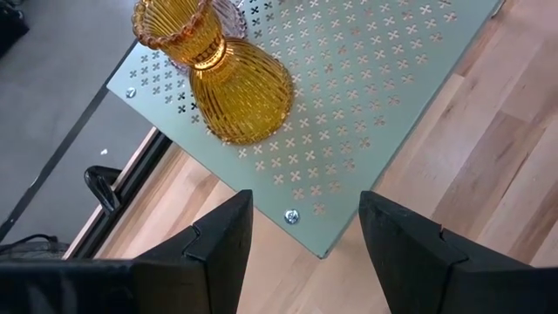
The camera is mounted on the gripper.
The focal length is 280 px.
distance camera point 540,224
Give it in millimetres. 261 mm
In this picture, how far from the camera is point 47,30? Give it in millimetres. 1930 mm
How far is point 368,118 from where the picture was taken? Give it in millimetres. 176 mm
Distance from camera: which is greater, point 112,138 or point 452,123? Point 112,138
